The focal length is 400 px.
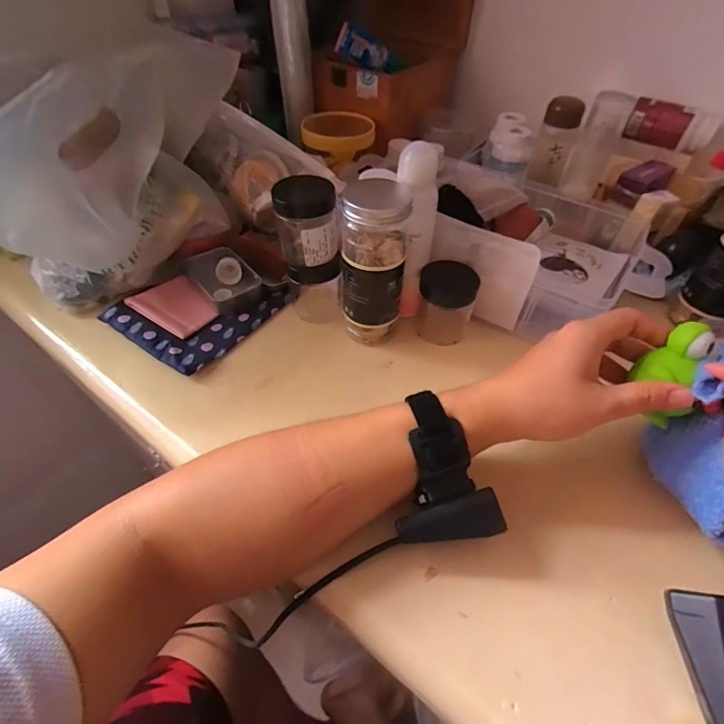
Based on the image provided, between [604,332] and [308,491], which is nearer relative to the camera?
[308,491]

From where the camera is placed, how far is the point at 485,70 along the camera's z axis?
0.669 meters

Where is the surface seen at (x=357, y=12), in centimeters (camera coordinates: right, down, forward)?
(-0.8, -56.6, 65.4)

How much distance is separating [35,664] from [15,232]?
33.4 cm

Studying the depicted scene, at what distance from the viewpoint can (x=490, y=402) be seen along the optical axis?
0.267 m

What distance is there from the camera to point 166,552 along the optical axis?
0.768 ft

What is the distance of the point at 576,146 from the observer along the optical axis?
0.508 m

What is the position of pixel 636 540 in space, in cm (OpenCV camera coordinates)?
(20.6, 13.4, 30.4)

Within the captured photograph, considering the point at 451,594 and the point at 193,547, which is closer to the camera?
the point at 193,547

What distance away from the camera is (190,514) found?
240 mm

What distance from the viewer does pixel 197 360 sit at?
398 mm

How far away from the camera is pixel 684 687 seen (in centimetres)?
24.1

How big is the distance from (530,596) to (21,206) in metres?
0.493

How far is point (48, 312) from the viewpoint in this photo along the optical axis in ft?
1.482

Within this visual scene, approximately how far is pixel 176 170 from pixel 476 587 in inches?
20.45

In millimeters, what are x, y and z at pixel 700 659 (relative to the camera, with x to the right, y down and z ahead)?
(189, 166, 226)

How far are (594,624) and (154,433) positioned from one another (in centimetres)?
36.2

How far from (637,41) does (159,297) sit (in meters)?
0.745

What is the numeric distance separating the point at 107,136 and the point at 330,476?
38.1 cm

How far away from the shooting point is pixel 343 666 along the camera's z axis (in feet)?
2.560

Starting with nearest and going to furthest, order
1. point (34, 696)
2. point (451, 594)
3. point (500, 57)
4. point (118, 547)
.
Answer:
point (34, 696), point (118, 547), point (451, 594), point (500, 57)

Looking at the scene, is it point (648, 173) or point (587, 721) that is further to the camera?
point (648, 173)

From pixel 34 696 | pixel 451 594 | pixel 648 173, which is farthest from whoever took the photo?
pixel 648 173
